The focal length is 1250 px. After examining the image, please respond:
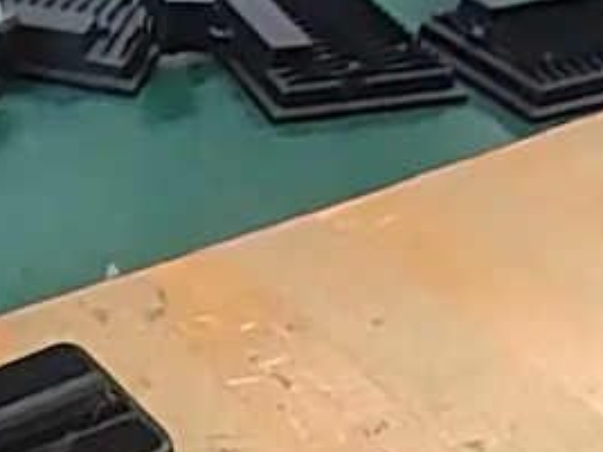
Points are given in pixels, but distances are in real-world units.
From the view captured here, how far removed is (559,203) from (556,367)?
14.1 cm

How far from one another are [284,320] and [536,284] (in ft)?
0.410

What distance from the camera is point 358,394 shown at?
1.744 feet

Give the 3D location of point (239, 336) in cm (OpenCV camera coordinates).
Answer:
(-2.7, 4.8, 55.0)

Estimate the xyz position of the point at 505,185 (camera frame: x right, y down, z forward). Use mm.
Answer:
(104, -20, 703)

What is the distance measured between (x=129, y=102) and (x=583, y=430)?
0.385 m

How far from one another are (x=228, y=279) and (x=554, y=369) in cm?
14.6

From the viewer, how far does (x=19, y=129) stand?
0.754 m

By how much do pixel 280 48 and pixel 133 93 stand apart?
0.316ft

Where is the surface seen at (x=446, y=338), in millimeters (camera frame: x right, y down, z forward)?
(62, 50, 570)

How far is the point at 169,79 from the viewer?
0.836m

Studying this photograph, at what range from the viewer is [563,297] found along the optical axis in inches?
23.89

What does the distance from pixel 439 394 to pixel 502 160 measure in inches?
8.75

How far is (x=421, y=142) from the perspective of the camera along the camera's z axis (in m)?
0.802

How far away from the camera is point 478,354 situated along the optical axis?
56.4 cm

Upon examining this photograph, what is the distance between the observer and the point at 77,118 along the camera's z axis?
0.774m

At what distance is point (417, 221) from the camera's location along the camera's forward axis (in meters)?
0.653

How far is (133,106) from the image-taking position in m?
0.804
